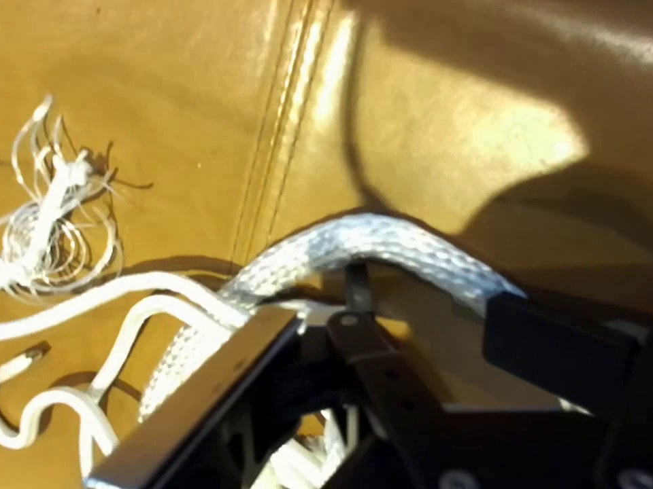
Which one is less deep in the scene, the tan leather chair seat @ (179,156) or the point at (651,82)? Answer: The point at (651,82)
